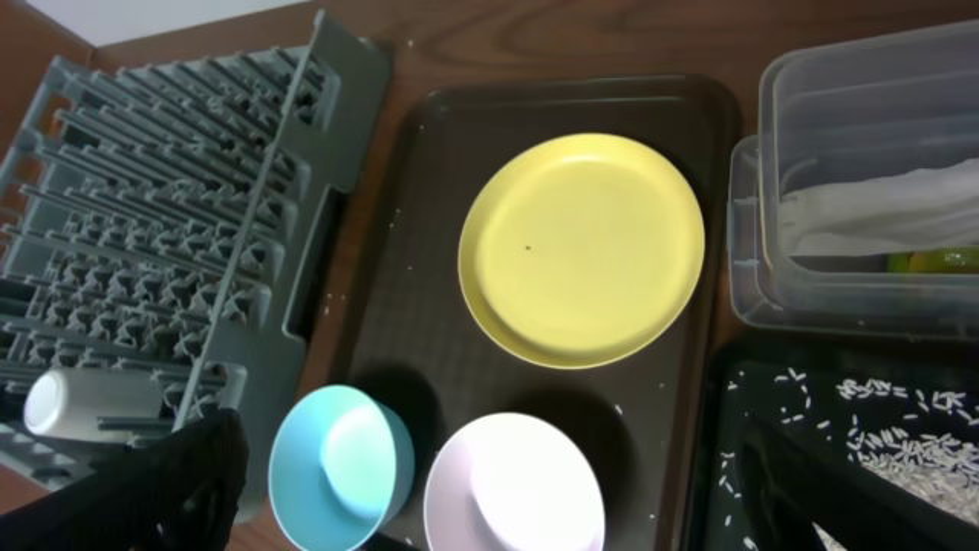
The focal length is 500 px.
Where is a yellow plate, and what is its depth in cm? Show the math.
Location: (583, 239)
Edge pixels: (459, 251), (702, 251)
Size in pixels = 702 - 459 = 243 px
Actual size ≈ 18.4 cm
Depth = focal length × actual size / size in pixels = 500 × 18.4 / 243 = 37.9 cm
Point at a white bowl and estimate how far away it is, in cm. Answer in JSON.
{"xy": [511, 490], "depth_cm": 35.1}
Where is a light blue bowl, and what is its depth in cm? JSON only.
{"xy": [341, 466], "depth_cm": 41.4}
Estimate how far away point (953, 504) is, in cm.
25.7
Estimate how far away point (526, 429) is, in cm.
32.6
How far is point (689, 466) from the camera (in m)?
0.305
